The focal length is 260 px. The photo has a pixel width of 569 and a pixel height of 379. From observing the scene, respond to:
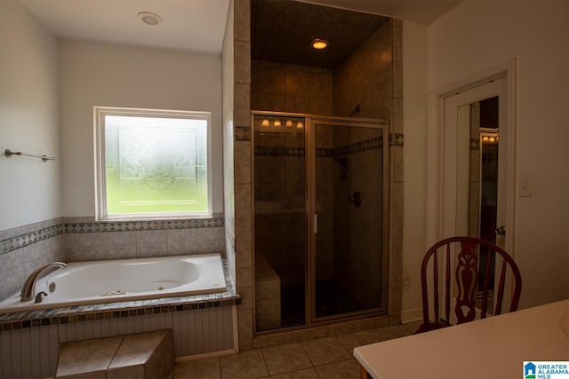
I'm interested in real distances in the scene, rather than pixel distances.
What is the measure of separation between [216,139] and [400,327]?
8.18 ft

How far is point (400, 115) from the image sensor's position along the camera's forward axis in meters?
2.26

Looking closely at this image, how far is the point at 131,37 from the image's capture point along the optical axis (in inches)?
95.8

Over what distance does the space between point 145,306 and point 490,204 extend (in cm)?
252

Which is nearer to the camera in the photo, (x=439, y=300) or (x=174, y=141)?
(x=439, y=300)

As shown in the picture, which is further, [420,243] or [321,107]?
[321,107]

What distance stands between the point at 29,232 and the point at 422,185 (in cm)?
324

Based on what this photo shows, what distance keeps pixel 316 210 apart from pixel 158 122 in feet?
6.17

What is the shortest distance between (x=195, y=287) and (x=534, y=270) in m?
2.22

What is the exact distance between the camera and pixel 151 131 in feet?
8.95

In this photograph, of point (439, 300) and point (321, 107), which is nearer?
point (439, 300)

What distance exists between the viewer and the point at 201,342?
1.89 meters

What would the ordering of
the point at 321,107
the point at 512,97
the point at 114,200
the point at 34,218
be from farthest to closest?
the point at 321,107
the point at 114,200
the point at 34,218
the point at 512,97

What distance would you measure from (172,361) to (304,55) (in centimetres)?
304

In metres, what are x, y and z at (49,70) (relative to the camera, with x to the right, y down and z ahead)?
(-2.04, -1.03, 2.29)

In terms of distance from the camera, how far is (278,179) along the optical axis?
2.18 m

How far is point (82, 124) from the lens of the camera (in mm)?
2500

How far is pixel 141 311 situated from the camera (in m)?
1.77

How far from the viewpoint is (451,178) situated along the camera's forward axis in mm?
2211

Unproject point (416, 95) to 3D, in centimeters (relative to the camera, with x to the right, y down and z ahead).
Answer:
(114, -82, 229)

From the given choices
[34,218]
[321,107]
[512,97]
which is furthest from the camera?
[321,107]

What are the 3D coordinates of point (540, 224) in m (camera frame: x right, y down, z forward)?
(1.49, 0.20, 1.54)

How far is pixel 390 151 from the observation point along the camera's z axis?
7.48 ft
